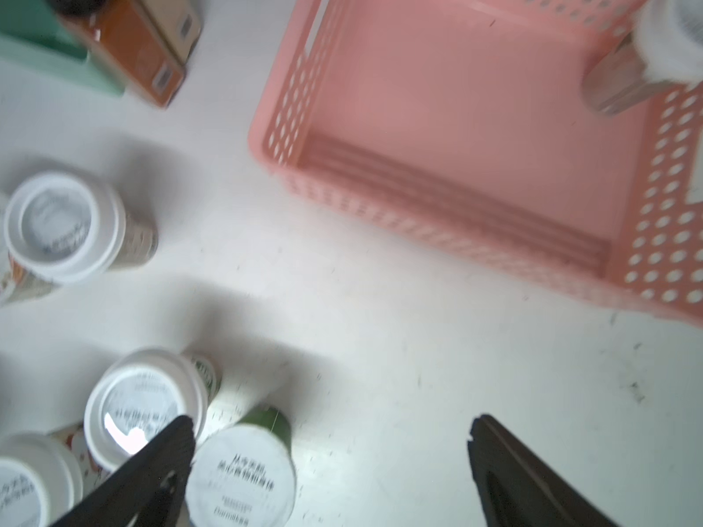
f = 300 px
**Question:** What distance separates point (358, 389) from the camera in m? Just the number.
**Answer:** 0.265

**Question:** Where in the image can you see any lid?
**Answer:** (138, 401)

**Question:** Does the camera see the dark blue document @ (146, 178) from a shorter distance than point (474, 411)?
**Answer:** can't see any dark blue document

